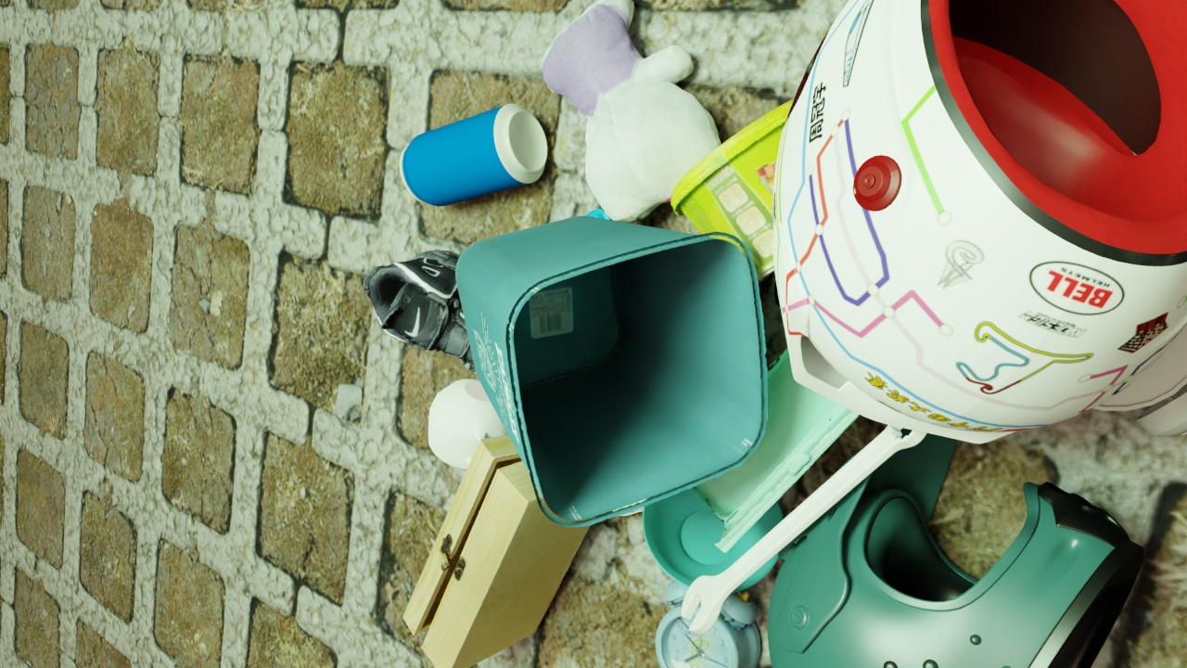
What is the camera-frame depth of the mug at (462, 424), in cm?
87.7
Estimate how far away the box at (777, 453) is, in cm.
68.2
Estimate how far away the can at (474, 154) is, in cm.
87.3
